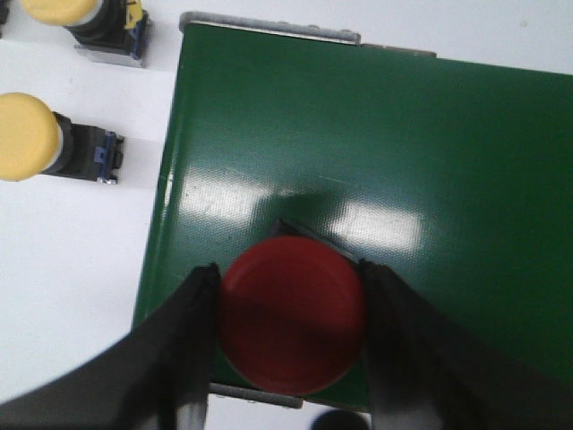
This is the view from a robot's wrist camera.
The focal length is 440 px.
The distance between the lens and the spot at (x=555, y=135) is 184 mm.
In the comparison between the spot at (x=184, y=134) and the spot at (x=120, y=173), the closer to the camera is the spot at (x=184, y=134).
The Euclidean distance from the spot at (x=120, y=173) to the spot at (x=505, y=215) measures 206 mm.
The scene depth at the spot at (x=195, y=52) is 193 mm.
